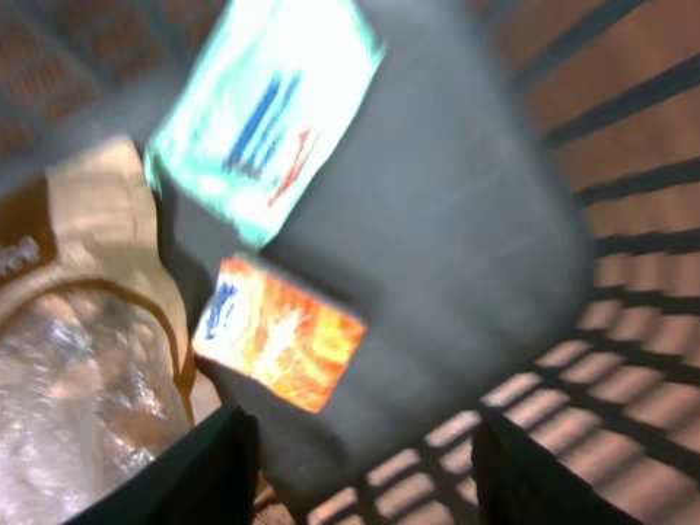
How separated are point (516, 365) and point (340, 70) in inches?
7.08

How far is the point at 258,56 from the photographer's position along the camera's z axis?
0.212 metres

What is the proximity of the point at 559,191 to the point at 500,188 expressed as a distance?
32 millimetres

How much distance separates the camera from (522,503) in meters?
0.064

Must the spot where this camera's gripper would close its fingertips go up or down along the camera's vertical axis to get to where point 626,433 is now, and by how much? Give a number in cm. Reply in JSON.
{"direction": "down", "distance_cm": 3.1}

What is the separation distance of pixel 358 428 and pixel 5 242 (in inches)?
7.55

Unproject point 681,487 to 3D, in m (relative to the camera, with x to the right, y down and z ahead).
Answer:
(0.104, 0.071, 0.144)

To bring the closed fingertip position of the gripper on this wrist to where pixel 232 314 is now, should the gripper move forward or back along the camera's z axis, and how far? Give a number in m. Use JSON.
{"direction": "forward", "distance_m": 0.134}

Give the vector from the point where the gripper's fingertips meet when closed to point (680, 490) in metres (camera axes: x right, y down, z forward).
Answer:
(0.102, 0.037, 0.048)

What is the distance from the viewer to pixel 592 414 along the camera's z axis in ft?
0.634

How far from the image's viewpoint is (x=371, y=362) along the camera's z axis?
0.262 meters

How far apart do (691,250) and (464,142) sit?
0.123 m

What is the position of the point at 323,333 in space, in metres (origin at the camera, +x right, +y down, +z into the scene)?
(-0.013, 0.034, 0.227)

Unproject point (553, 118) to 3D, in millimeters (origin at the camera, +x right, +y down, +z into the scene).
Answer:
(103, -73, 237)

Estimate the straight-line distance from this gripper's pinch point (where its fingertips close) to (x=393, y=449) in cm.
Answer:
16.9

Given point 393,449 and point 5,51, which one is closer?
point 5,51

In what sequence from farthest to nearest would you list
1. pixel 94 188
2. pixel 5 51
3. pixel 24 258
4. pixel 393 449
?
pixel 393 449
pixel 94 188
pixel 24 258
pixel 5 51

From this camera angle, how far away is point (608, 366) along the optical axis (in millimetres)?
213

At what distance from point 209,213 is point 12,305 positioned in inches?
3.73

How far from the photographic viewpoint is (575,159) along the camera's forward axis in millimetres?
238

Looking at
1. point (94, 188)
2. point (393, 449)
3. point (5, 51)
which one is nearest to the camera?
point (5, 51)

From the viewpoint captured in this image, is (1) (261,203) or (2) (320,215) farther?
(2) (320,215)

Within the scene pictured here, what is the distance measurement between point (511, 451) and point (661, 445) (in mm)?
128

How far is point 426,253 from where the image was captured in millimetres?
264

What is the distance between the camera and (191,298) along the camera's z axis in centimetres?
25.2

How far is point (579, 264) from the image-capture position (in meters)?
0.263

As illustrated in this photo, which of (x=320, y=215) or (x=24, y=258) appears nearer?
(x=24, y=258)
